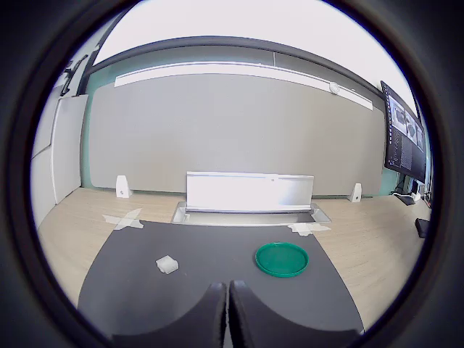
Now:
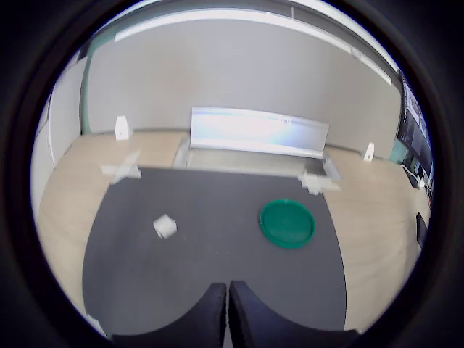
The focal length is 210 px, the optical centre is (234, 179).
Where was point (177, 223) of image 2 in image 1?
[178, 262]
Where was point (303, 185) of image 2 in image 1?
[293, 230]
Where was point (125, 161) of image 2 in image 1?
[127, 214]
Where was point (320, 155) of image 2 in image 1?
[308, 207]
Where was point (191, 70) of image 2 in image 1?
[184, 134]
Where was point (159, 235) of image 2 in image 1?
[162, 271]
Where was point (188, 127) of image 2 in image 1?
[184, 191]
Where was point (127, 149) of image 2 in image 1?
[128, 206]
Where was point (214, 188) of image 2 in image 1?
[211, 238]
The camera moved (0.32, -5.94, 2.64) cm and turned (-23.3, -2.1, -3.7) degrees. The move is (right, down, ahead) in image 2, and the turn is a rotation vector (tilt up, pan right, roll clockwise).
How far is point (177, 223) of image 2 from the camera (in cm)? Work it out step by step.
In image 1: (178, 262)
Lens distortion: too large to triangulate
Depth ≈ 27.0 cm
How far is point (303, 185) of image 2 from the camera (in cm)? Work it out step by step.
In image 1: (293, 230)
Lens distortion: too large to triangulate
Depth ≈ 35.6 cm
